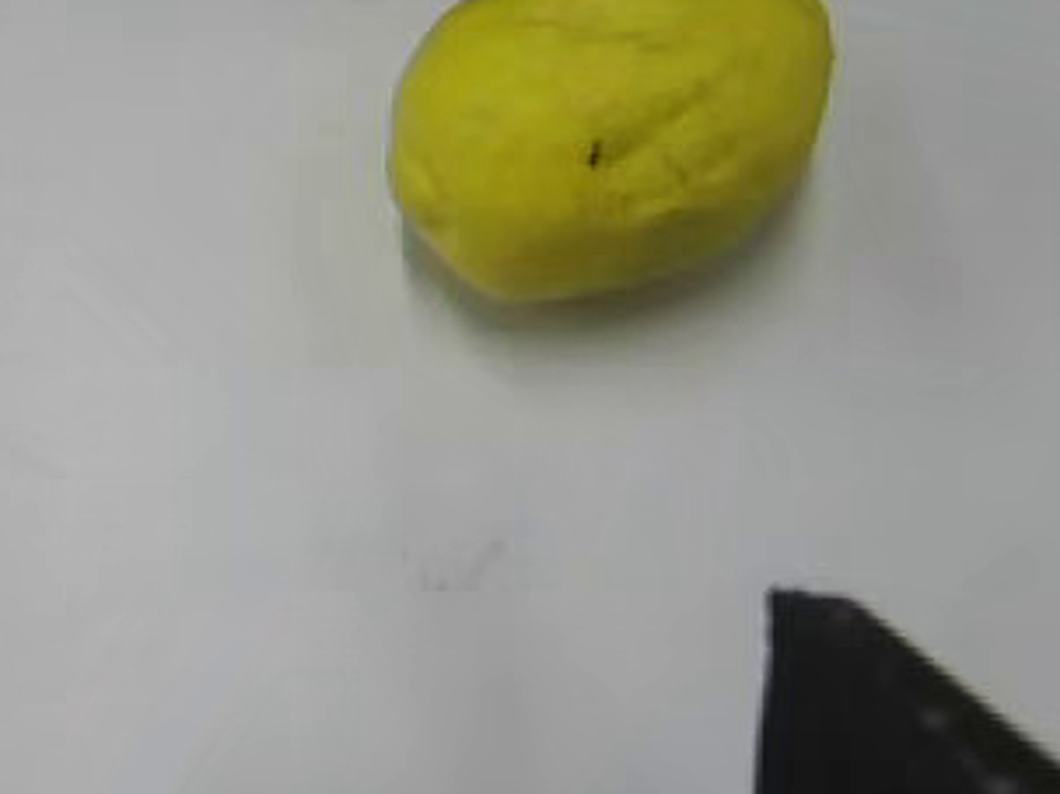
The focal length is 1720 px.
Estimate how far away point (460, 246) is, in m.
0.280
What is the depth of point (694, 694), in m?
0.286
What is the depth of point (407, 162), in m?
0.283
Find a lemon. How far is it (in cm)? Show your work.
Position in the image: (613, 110)
Endpoints: (392, 172), (830, 63)
Span in pixels = √((830 − 392)² + (172 − 63)²) = 451 px
Real span ≈ 7.2 cm
Depth = focal length × real span ÷ span in pixels = 1720 × 7.2 ÷ 451 = 27.5 cm
